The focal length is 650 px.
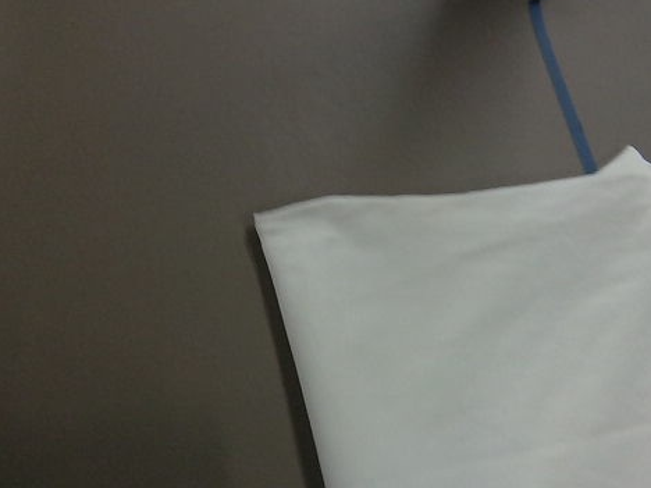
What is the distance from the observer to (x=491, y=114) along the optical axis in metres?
0.369

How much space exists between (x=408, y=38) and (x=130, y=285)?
22.1 cm

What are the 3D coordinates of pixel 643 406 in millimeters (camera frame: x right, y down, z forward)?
(150, 77, 300)

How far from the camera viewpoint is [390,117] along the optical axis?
13.63 inches

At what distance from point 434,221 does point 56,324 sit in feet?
0.583

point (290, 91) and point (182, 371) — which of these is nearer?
point (182, 371)

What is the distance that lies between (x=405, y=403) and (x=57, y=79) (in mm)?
213

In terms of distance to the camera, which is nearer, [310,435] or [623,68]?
[310,435]

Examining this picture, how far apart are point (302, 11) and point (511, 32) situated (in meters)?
0.136

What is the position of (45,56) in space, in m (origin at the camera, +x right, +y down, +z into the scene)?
(-0.130, -0.087, 0.305)

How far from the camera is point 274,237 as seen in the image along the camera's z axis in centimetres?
28.9

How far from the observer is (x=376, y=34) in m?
0.375

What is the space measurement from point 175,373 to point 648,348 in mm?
229

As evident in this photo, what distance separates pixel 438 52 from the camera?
1.255 ft

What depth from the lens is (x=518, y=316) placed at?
0.306 metres

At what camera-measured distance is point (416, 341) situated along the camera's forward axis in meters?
0.283

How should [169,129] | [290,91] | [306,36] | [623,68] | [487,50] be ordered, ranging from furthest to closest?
[623,68], [487,50], [306,36], [290,91], [169,129]

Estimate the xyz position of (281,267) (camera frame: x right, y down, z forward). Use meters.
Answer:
(-0.019, 0.010, 0.282)

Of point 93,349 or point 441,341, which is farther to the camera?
point 441,341

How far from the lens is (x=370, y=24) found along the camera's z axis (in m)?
0.377

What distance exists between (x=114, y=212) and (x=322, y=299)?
0.095 metres

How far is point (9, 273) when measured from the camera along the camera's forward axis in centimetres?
25.1

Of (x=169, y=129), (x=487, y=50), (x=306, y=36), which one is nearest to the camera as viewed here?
(x=169, y=129)
